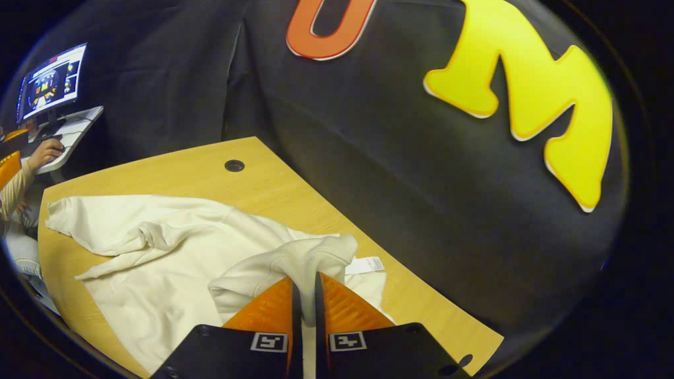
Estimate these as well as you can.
Looking through the camera, the sleeve at <286, 262> is about 0.144 m away.
The distance separating the point at <428, 161> and the sleeve at <286, 262> is roughly 0.286 m.
The photo places the point at <347, 111> at a depth of 0.399 m.
The distance between the lens and the point at <196, 123> is 0.726 m.
The point at <447, 45> lies at a distance from the point at <347, 111> of about 0.248 m.
Looking at the point at <203, 91> and the point at <447, 45>, what sits nearer the lens is the point at <447, 45>.
In camera coordinates, the point at <428, 161> has a depth of 0.328 m.
